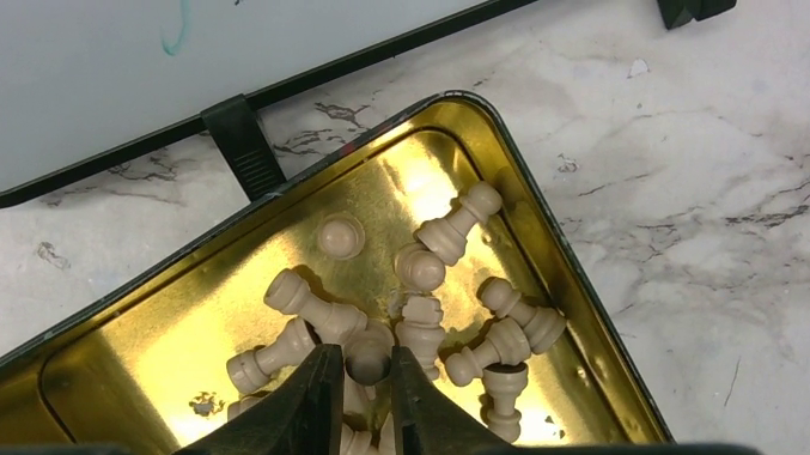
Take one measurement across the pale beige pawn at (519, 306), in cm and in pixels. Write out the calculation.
Physical size ~ 2.9 cm
Edges: (491, 279), (556, 341)
Size in pixels = sqrt((556 - 491)**2 + (341 - 279)**2) = 90 px
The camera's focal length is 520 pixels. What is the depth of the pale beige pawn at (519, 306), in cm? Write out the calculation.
Distance from the camera = focal length * physical size / size in pixels = 520 * 2.9 / 90 = 16.8 cm
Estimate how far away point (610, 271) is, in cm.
18.6
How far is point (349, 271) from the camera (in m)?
0.178
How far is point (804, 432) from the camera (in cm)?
19.6
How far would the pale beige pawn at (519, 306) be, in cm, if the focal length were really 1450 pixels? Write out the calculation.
Distance from the camera = focal length * physical size / size in pixels = 1450 * 2.9 / 90 = 46.7 cm
